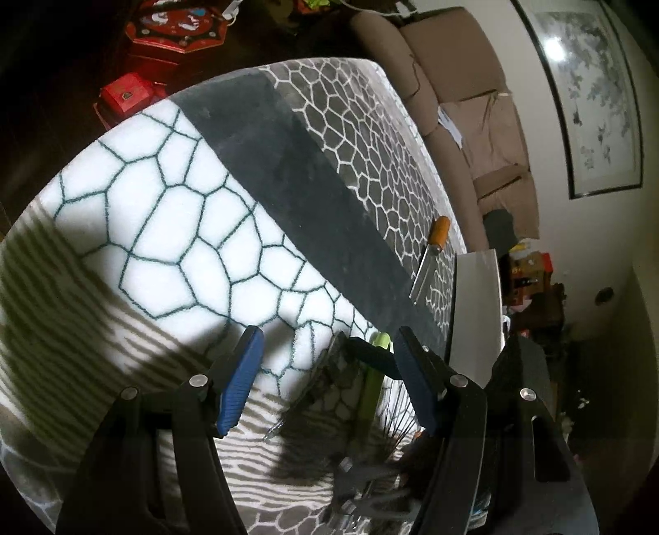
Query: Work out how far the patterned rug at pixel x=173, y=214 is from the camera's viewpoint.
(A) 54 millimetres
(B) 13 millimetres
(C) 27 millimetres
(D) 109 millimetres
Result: (D)
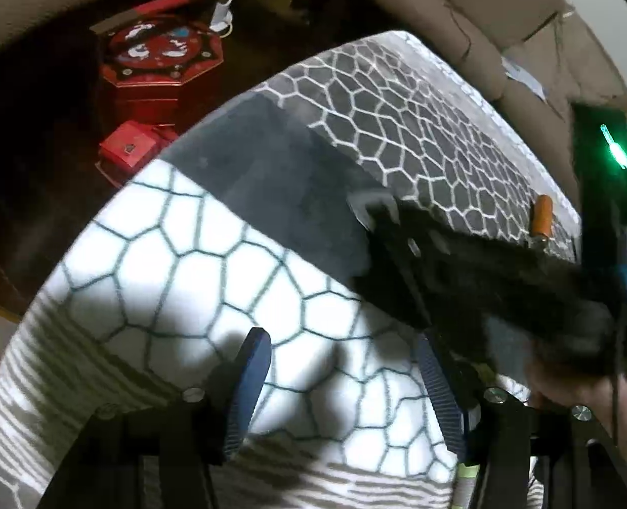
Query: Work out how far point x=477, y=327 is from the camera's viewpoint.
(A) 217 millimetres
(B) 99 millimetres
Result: (A)
